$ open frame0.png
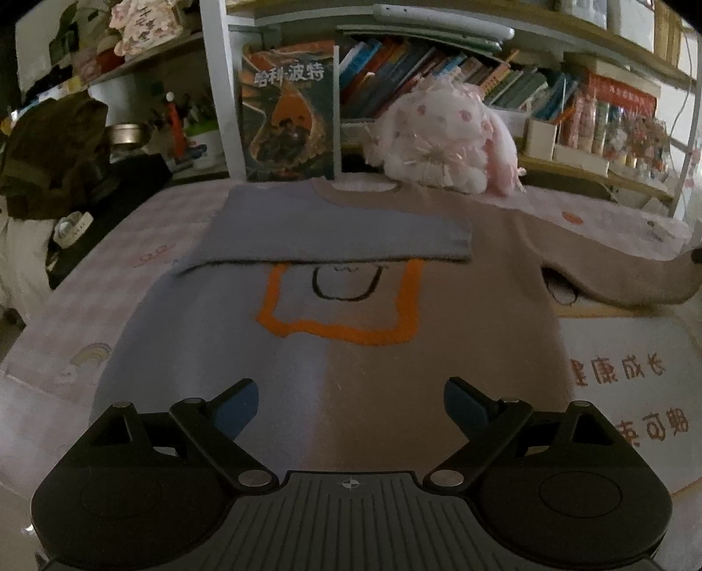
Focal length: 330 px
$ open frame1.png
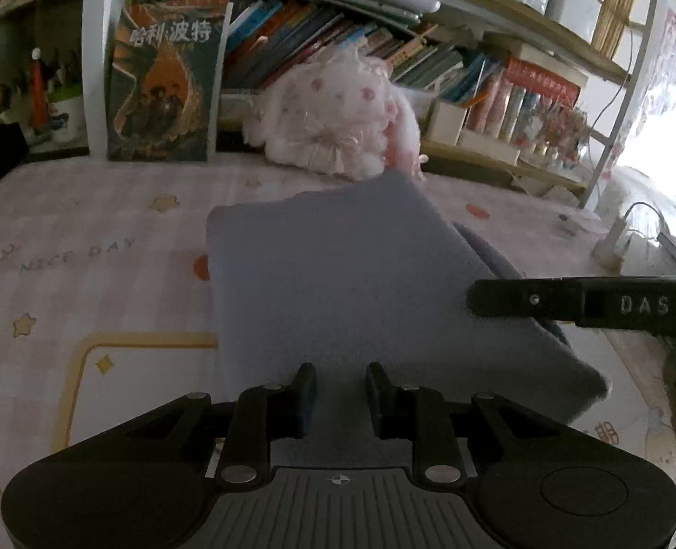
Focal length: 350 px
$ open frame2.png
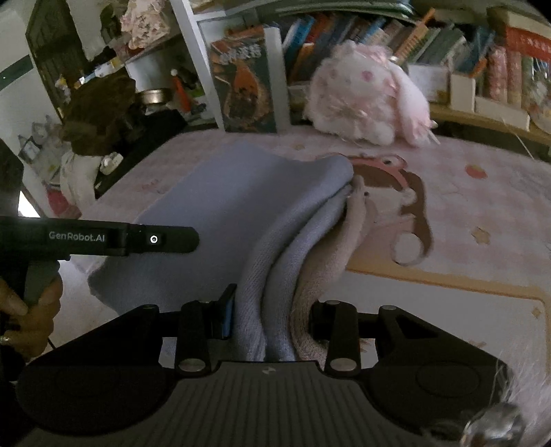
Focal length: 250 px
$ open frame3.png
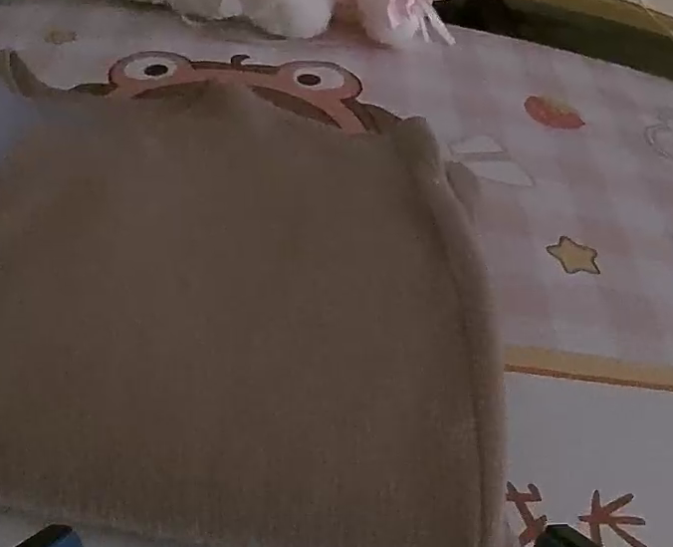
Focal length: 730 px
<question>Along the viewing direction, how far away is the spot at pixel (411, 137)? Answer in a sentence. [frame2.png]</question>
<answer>I'd estimate 335mm.</answer>
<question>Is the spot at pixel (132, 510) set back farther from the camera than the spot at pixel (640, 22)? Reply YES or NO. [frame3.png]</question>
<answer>NO</answer>
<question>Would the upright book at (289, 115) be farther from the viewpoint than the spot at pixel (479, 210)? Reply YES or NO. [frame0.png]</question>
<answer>YES</answer>
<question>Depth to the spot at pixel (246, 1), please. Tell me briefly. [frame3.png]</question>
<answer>About 424mm from the camera.</answer>
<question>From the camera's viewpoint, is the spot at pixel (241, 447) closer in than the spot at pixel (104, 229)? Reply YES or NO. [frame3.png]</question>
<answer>YES</answer>
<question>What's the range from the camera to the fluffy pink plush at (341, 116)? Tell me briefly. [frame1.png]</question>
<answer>About 388mm.</answer>
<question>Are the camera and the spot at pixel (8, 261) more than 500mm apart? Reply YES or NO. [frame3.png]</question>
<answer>NO</answer>
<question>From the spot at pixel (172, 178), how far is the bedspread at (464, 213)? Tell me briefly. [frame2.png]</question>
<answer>Close to 495mm.</answer>
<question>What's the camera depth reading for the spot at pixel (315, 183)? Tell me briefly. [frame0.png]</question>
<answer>426mm, roughly.</answer>
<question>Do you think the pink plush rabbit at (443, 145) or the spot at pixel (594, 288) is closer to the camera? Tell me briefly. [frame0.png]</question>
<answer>Closer: the spot at pixel (594, 288)</answer>
